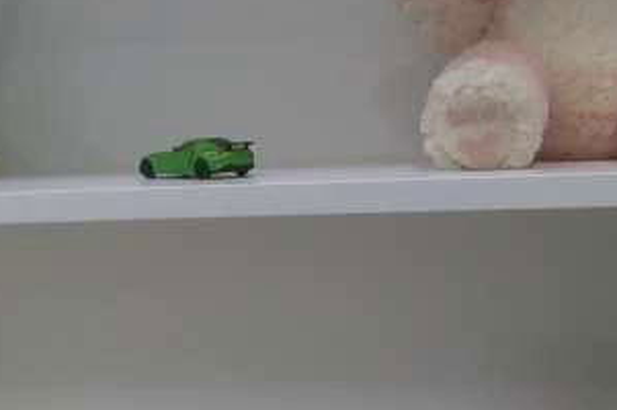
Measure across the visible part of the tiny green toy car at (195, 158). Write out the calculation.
True size: about 7.4 cm
Edges: (144, 158), (255, 158)
Size in the image = 255 - 144 = 111 px
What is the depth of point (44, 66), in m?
0.689
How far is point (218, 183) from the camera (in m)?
0.458
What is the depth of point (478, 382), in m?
0.694
